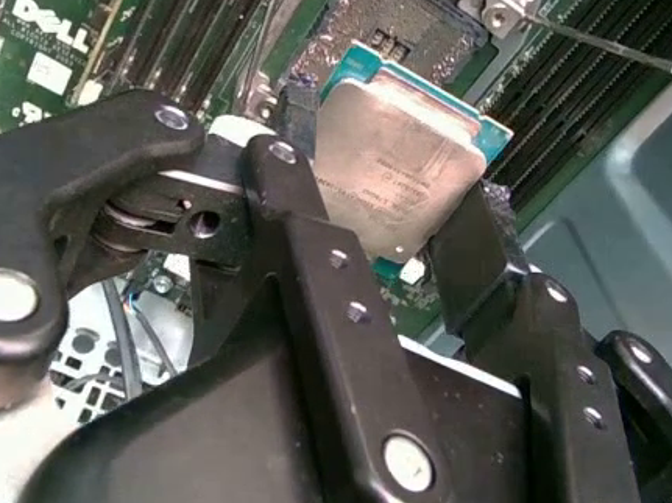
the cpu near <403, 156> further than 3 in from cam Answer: yes
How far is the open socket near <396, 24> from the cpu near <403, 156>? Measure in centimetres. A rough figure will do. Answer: Around 8 cm, point to point.
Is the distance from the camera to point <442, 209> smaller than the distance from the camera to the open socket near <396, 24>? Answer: yes
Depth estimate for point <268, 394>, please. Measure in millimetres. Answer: It's roughly 69 mm from the lens.
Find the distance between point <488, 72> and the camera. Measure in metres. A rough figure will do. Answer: Depth: 0.21 m.
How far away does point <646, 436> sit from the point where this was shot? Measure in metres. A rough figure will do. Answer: 0.10 m.
